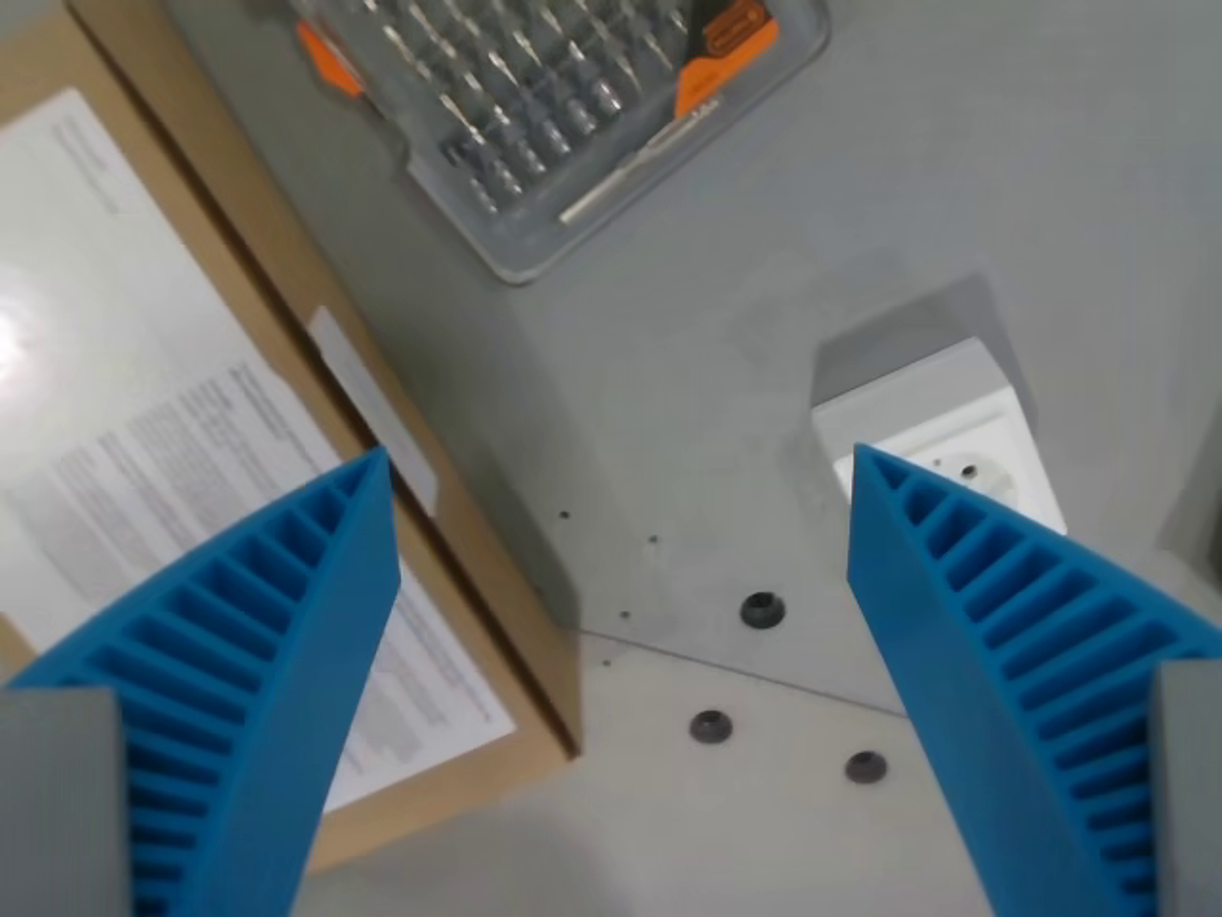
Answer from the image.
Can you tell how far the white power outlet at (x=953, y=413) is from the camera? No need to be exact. about 375 mm
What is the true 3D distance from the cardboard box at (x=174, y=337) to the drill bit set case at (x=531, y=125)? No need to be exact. about 127 mm
